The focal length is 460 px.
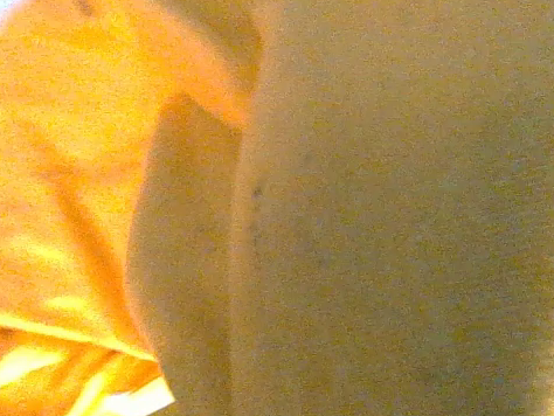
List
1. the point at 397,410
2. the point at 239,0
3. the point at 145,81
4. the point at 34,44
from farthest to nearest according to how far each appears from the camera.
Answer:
the point at 34,44 → the point at 145,81 → the point at 239,0 → the point at 397,410

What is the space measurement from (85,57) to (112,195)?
0.075 metres

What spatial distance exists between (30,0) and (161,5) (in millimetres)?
91

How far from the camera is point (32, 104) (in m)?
0.253

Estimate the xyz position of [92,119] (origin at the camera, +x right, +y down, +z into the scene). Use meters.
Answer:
(-0.098, -0.047, 0.244)

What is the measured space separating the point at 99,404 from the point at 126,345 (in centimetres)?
3.8

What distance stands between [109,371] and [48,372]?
38 mm

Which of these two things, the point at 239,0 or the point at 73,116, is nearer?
the point at 239,0

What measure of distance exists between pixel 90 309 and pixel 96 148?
8.4 cm

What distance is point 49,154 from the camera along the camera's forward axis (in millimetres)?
249

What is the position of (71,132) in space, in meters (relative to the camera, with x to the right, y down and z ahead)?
(-0.110, -0.040, 0.247)

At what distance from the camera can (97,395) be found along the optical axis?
235mm

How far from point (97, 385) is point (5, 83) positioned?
0.571 ft

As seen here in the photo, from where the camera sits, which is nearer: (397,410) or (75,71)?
(397,410)

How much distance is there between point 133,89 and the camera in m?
0.235

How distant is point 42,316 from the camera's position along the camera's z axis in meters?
0.240

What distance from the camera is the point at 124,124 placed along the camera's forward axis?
0.238 meters

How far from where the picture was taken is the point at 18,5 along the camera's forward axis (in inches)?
10.08

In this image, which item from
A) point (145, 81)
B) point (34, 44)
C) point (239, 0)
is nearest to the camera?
point (239, 0)

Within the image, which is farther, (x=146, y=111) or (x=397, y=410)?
(x=146, y=111)

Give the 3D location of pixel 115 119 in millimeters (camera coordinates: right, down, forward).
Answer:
(-84, -46, 240)

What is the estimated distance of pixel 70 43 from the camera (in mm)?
246

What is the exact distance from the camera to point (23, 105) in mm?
255
